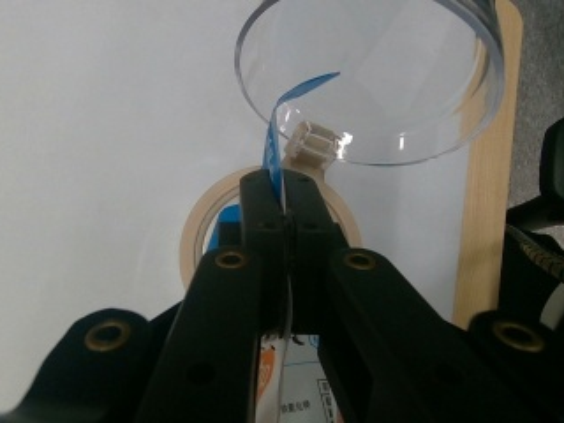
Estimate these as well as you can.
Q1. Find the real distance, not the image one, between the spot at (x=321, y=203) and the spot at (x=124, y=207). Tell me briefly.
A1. 7.3 inches or so.

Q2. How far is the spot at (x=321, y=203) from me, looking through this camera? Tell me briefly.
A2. The spot at (x=321, y=203) sits about 4.0 inches away.

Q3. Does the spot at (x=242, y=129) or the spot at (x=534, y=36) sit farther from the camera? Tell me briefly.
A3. That would be the spot at (x=534, y=36).

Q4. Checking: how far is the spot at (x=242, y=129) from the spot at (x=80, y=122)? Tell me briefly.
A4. Around 4.4 inches.

